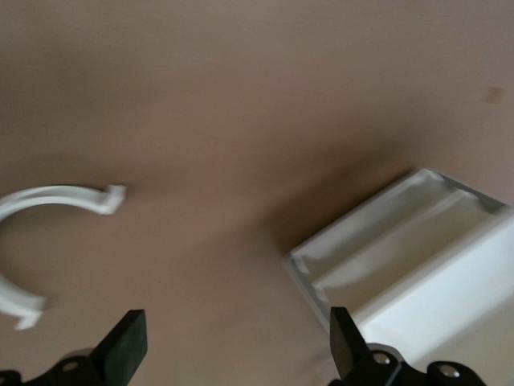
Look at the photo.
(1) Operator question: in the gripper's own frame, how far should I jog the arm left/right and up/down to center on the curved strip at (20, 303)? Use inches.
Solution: left: 10.2 in and down: 2.9 in
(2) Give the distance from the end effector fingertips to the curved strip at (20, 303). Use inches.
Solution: 12.7 in
